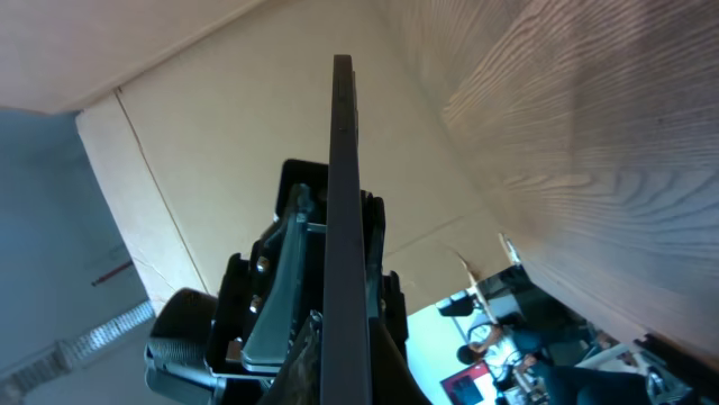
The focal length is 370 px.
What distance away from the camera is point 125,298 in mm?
3041

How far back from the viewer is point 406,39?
2.394 ft

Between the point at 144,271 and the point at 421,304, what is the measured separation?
689mm

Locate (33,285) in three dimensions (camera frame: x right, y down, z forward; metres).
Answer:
(-2.330, 0.609, 2.604)

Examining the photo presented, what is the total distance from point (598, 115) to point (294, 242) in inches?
11.13

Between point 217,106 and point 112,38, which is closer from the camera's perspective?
point 112,38

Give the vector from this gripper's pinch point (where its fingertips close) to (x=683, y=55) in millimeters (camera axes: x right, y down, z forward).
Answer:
(182, -115, 106)

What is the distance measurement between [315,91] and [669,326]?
740 mm

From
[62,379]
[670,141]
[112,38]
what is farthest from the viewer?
[62,379]

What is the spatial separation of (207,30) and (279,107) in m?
0.232

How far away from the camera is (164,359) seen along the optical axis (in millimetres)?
220

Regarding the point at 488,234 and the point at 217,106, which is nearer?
the point at 488,234

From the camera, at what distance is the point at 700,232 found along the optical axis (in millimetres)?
256

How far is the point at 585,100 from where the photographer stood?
299 millimetres

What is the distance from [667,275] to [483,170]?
0.401 meters

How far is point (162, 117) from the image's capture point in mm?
893

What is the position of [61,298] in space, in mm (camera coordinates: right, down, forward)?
(-2207, 733, 2701)

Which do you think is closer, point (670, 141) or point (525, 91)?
point (670, 141)

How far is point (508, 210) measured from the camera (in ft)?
2.218

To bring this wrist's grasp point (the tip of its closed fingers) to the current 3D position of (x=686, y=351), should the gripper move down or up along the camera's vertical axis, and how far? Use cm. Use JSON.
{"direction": "down", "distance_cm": 11.3}

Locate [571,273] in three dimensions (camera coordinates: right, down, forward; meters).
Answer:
(0.320, 0.109, 0.539)

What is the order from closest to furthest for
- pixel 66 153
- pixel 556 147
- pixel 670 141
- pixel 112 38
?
pixel 670 141, pixel 556 147, pixel 112 38, pixel 66 153

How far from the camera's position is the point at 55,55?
0.656 meters

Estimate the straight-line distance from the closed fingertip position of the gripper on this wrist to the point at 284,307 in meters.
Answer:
0.057

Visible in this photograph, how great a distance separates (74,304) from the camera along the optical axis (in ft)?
9.029

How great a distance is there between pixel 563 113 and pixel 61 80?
2.963 ft

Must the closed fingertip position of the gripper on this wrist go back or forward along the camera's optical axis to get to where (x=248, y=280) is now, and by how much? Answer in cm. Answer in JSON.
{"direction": "forward", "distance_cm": 9.8}
